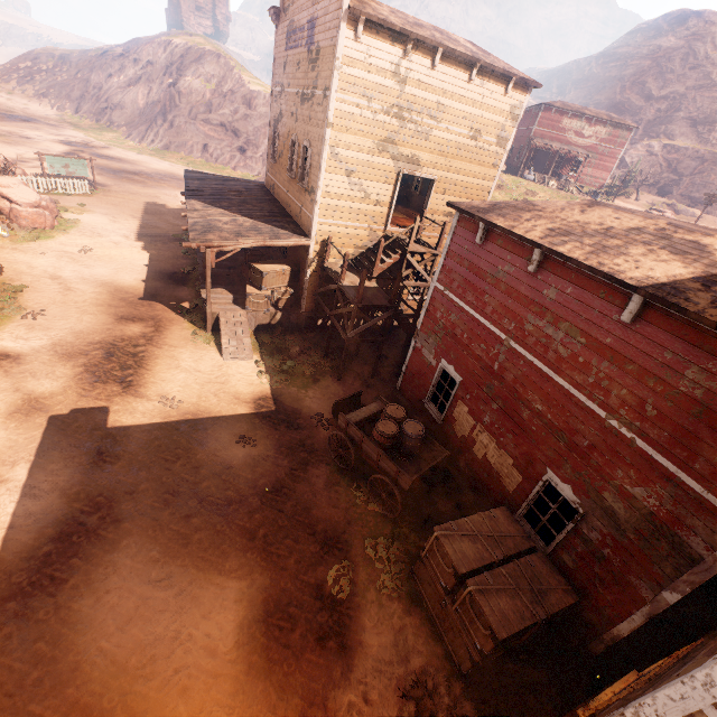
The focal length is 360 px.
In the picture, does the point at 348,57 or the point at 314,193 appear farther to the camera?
the point at 314,193

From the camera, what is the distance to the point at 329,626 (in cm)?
713

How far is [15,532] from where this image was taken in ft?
24.0

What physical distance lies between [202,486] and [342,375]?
21.9 feet

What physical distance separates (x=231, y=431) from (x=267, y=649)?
18.3 ft

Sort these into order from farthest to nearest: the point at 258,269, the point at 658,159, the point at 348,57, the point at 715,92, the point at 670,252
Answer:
the point at 715,92 → the point at 658,159 → the point at 258,269 → the point at 348,57 → the point at 670,252

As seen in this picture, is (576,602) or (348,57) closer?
(576,602)

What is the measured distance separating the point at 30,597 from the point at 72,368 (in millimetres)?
7177

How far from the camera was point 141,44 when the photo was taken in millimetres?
61219

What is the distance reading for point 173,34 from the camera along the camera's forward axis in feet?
204

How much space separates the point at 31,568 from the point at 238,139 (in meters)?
53.9

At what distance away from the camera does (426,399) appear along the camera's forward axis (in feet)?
36.1

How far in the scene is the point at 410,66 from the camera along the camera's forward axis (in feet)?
39.8

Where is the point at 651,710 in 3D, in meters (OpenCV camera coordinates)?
(2.63, 3.17, 3.22)

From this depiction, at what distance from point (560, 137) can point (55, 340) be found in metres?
48.0

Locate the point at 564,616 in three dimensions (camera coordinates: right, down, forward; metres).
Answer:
(4.12, 5.17, 7.18)

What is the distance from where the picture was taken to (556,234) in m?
7.20

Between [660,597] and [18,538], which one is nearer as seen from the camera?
[660,597]

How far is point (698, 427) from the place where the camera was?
5.14 m

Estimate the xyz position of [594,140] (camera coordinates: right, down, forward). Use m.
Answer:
(25.49, -23.55, 38.75)

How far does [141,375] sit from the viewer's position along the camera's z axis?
39.0ft

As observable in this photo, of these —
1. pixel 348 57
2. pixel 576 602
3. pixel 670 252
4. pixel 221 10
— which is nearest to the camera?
pixel 670 252

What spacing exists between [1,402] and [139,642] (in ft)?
25.8
